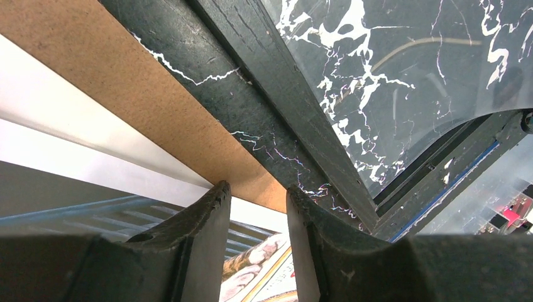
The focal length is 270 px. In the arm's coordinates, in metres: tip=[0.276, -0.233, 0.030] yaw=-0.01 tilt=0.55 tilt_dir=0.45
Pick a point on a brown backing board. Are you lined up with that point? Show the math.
Brown backing board: at (67, 31)
Where the gripper would land: (248, 174)
Gap right in the image ≈ -0.061 m
Gap up in the image ≈ 0.084 m
Image right, in the arm's axes = (cos(yaw), sin(yaw)) = (cos(-0.01), sin(-0.01)) = (1.000, -0.010)
Image up, in the arm's axes = (-sin(yaw), cos(yaw)) = (0.010, 1.000)
Move = gap right × image right + gap up × image up = -0.061 × (1.000, -0.010) + 0.084 × (0.010, 1.000) = (-0.060, 0.085) m
Target = tip + move = (0.276, -0.233) + (-0.060, 0.085) = (0.216, -0.148) m
Length of the move = √((-0.060)² + 0.085²) = 0.104 m
Lined up (within 0.02 m)? 0.104 ≥ 0.02, so no
